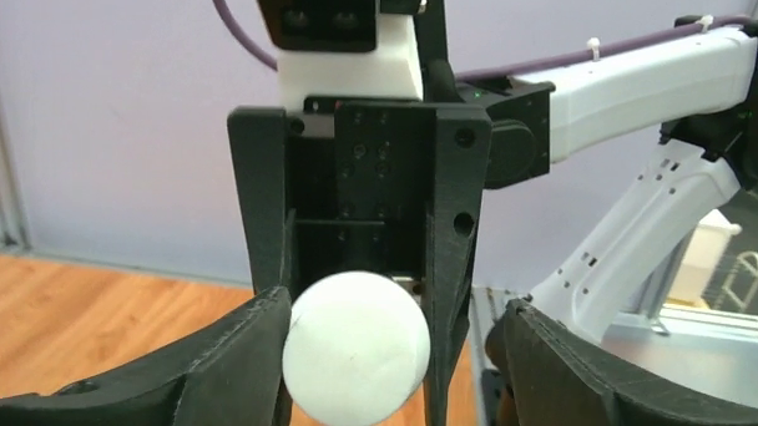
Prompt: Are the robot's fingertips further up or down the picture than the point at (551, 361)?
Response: up

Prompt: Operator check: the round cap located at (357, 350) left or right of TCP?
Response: left

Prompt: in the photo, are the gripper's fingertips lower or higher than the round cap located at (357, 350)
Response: higher

